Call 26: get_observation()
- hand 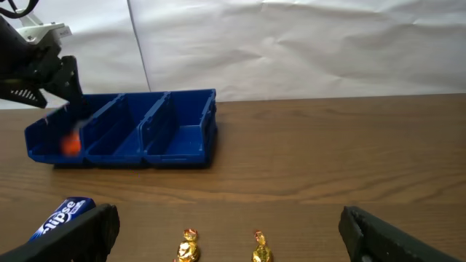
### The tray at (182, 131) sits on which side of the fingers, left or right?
left

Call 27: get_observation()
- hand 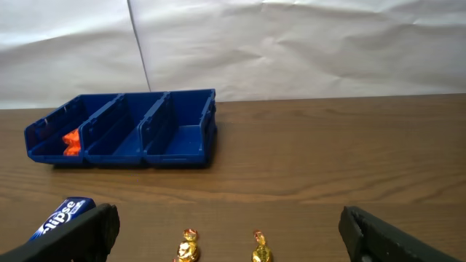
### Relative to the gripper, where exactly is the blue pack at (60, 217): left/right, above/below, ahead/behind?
0.209m to the left, 0.150m down, 0.125m forward

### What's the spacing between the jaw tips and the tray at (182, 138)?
0.370m

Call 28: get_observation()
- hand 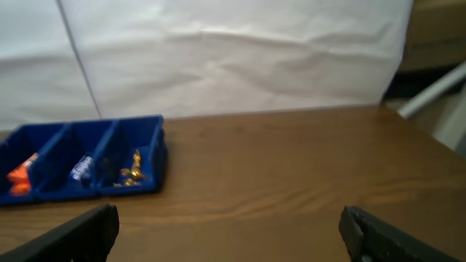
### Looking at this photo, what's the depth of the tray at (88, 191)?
0.396m

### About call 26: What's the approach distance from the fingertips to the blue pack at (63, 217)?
0.125m

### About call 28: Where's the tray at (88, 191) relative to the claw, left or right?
left

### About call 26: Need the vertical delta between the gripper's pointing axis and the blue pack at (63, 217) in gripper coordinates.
0.150m down

